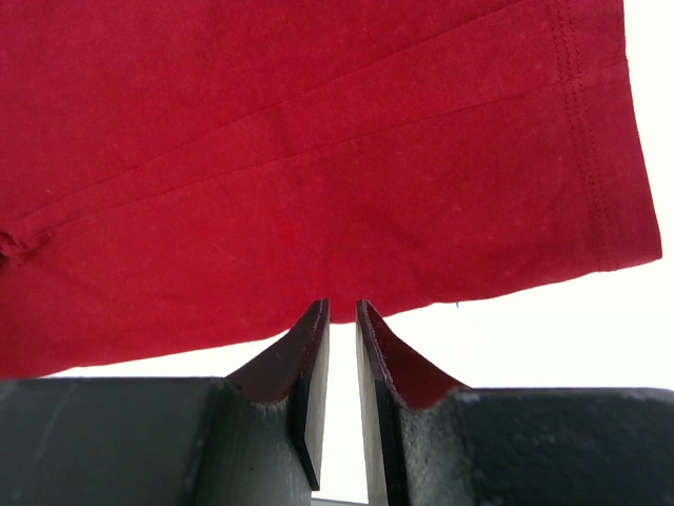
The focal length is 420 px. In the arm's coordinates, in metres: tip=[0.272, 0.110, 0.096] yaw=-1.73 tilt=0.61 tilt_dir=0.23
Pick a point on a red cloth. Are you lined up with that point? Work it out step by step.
Red cloth: at (221, 163)
Spot straight below the gripper: (382, 246)
Offset right in the image ≈ -0.092 m
Offset up in the image ≈ 0.042 m
Image right, in the arm's axes = (cos(yaw), sin(yaw)) = (cos(-1.73), sin(-1.73)) = (-0.159, -0.987)
Image up, in the arm's axes = (-sin(yaw), cos(yaw)) = (0.987, -0.159)
Move = offset right × image right + offset up × image up = -0.092 × (-0.159, -0.987) + 0.042 × (0.987, -0.159) = (0.056, 0.084) m
Goal = tip + move = (0.272, 0.110) + (0.056, 0.084) = (0.328, 0.194) m
Length of the move = √(0.056² + 0.084²) = 0.101 m
Lined up (within 0.02 m)? 0.101 ≥ 0.02, so no
